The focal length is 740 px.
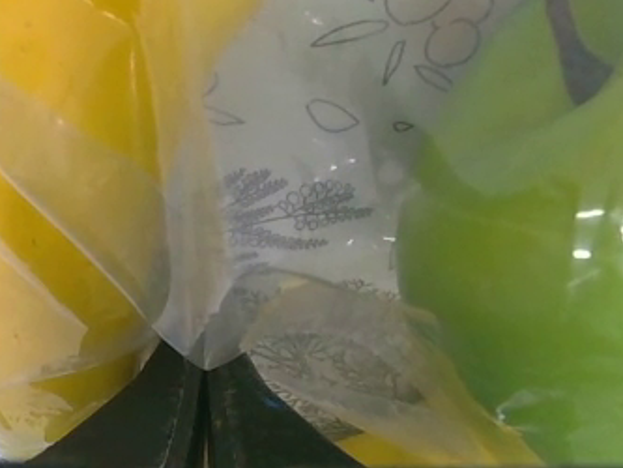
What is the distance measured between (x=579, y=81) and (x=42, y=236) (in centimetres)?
9.5

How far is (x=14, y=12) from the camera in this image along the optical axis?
109 mm

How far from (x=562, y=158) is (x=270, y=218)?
5.0 centimetres

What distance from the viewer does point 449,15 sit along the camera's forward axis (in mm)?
116

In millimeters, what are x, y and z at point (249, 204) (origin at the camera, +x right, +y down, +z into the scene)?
(-11, -5, 132)

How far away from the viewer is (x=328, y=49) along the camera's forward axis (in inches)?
4.61

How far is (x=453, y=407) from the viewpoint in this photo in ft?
0.53

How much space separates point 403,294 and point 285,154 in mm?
40

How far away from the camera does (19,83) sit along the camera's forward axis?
4.49 inches

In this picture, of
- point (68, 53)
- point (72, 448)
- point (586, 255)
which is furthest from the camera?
point (586, 255)

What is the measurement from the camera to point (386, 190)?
134mm

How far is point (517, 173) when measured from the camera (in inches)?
5.09

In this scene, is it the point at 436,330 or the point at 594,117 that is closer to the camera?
the point at 594,117

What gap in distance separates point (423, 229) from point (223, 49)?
5.0cm

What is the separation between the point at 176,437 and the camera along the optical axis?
0.08 metres

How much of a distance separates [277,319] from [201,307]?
0.02 metres

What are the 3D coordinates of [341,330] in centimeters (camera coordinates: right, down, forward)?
(0.6, 2.0, 15.2)

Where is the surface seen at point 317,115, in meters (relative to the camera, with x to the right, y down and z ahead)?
(0.001, -0.020, 0.123)

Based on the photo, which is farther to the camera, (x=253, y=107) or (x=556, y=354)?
(x=556, y=354)

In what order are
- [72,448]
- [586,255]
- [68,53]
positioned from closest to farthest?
[72,448] < [68,53] < [586,255]

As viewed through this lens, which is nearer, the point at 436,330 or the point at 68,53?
the point at 68,53

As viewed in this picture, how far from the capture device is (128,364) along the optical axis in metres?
0.15

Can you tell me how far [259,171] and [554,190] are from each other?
0.164ft
